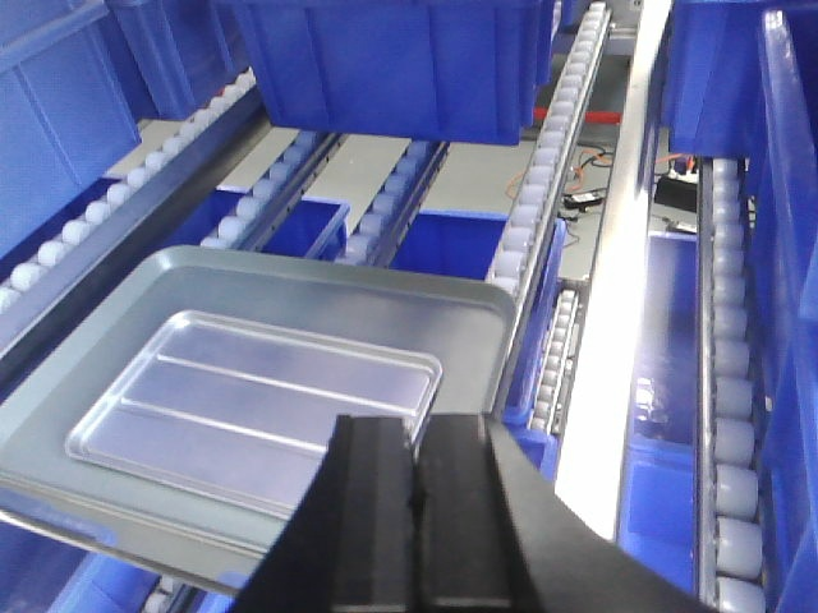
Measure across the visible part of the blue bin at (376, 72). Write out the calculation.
Actual size ≈ 31.6 cm
Edge pixels: (256, 72), (534, 72)
Size in the image = 534 − 256 = 278 px
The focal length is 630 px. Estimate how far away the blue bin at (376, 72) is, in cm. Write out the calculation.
Depth = focal length × actual size / size in the image = 630 × 31.6 / 278 = 71.6 cm
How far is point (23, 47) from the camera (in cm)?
58.8
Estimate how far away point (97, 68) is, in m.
0.68
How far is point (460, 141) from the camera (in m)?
0.72
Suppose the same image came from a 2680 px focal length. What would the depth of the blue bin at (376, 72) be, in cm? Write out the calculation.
Depth = focal length × actual size / size in the image = 2680 × 31.6 / 278 = 304.6 cm
